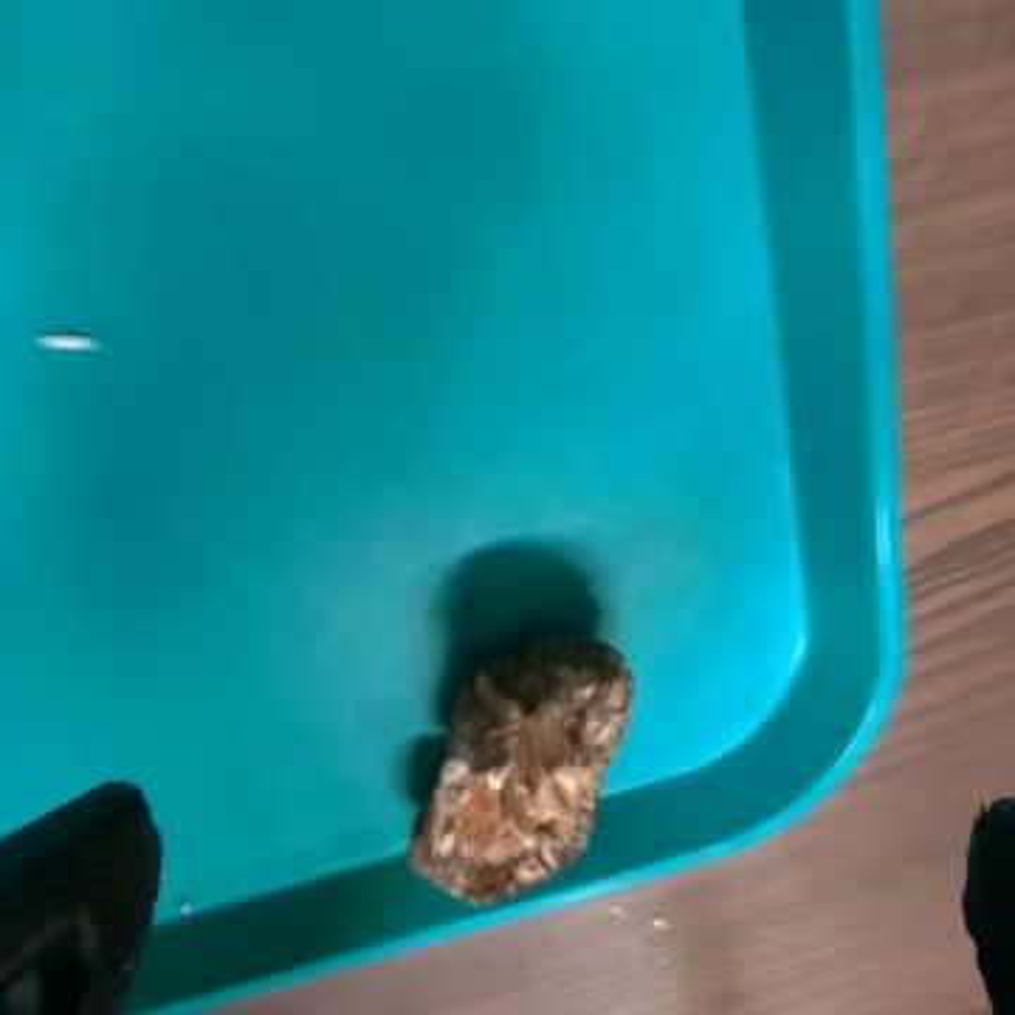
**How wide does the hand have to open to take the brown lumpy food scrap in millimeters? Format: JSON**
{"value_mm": 31}

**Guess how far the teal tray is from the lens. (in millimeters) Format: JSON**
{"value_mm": 150}

